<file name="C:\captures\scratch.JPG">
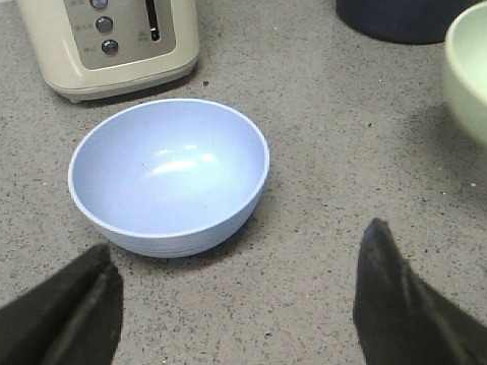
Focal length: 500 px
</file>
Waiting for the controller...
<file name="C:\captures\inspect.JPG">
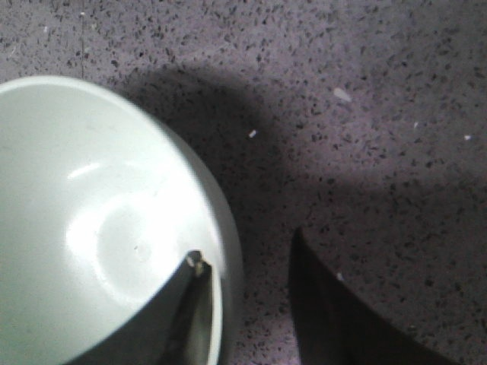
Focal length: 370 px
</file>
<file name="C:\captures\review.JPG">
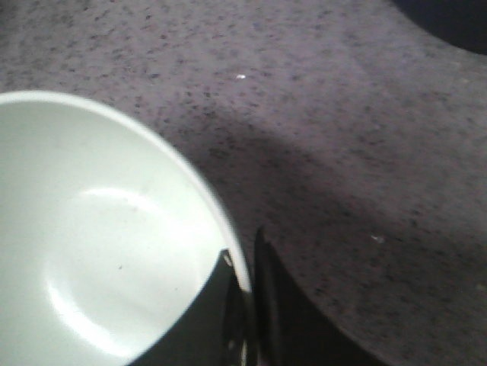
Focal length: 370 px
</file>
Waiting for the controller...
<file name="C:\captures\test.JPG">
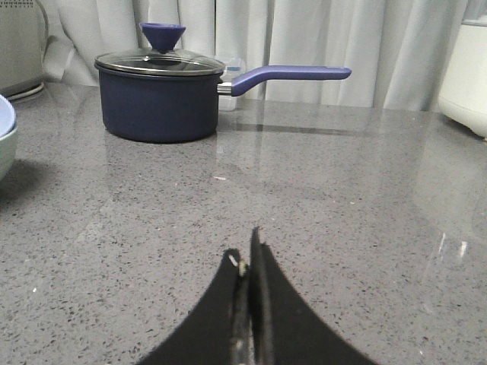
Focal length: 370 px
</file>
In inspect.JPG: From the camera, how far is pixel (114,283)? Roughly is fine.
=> The camera is 17 centimetres from pixel (114,283).
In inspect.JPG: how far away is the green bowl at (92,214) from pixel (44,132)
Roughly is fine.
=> 5 centimetres
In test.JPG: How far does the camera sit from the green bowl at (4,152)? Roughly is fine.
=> 30 centimetres, roughly.
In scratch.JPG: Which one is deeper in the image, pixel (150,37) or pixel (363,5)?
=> Pixel (363,5).
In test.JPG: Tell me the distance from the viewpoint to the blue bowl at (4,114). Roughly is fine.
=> The camera is 35 centimetres from the blue bowl at (4,114).
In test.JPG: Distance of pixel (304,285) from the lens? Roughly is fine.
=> Looks like 24 centimetres.
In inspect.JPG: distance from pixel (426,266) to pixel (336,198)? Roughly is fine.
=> Best guess: 4 centimetres.
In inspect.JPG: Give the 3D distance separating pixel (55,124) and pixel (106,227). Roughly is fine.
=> About 5 centimetres.
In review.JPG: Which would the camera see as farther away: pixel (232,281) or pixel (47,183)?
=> Farther: pixel (47,183)
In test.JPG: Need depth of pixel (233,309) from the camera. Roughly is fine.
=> 8 centimetres, roughly.
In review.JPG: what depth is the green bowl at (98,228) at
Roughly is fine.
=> Its depth is about 16 centimetres.
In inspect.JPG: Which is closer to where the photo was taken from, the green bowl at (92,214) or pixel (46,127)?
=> Pixel (46,127), it seems.
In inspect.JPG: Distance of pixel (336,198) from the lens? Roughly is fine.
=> Looks like 14 centimetres.
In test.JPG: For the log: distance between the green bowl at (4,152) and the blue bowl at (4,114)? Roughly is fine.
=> Best guess: 7 centimetres.
